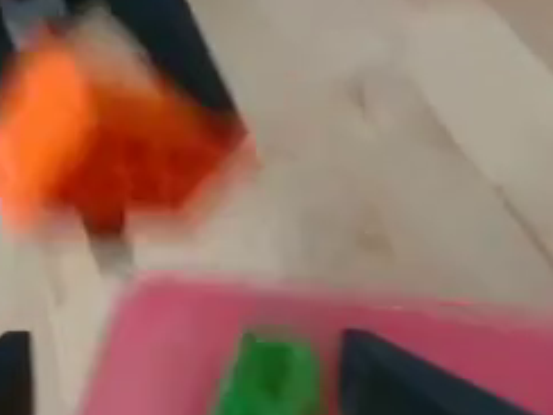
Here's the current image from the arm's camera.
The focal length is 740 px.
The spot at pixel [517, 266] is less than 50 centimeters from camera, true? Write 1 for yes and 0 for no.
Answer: 1
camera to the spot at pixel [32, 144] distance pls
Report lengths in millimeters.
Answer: 135 millimeters
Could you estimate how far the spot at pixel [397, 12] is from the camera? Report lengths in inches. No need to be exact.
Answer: 16 inches
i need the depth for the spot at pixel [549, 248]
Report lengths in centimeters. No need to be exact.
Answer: 31 centimeters
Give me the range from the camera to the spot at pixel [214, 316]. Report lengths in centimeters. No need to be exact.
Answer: 31 centimeters
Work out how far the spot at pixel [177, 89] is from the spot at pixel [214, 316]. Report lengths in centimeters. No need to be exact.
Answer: 17 centimeters
